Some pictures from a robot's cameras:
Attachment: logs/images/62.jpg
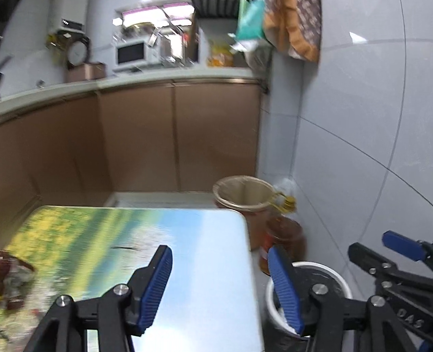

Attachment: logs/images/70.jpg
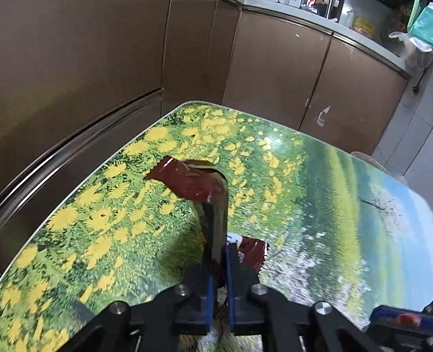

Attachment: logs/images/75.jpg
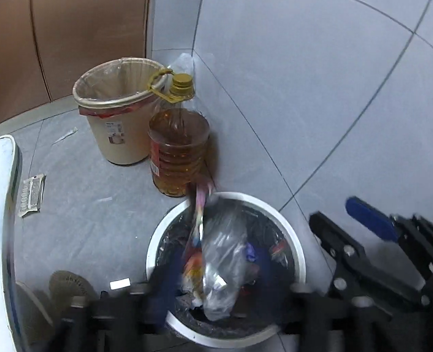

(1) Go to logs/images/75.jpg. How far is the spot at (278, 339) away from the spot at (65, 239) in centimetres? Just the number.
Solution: 66.6
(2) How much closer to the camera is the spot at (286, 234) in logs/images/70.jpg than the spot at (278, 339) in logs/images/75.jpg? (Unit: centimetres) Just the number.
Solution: 23.1
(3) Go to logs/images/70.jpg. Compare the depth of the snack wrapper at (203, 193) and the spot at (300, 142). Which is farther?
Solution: spot at (300, 142)
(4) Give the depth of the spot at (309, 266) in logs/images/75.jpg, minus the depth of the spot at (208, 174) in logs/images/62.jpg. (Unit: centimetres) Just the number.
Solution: -90.1
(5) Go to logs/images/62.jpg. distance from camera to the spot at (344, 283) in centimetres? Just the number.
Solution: 45.0
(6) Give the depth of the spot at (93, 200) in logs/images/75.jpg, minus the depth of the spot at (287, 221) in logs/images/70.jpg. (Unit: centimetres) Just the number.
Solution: 36.1
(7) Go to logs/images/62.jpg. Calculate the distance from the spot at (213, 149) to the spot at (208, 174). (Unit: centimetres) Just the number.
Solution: 15.5
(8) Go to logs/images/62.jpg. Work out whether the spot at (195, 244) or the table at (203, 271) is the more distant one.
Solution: spot at (195, 244)
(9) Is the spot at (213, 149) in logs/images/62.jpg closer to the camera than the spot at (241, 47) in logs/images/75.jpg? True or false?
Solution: False.
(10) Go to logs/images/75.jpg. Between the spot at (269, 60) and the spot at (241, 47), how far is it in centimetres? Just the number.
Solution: 10.1
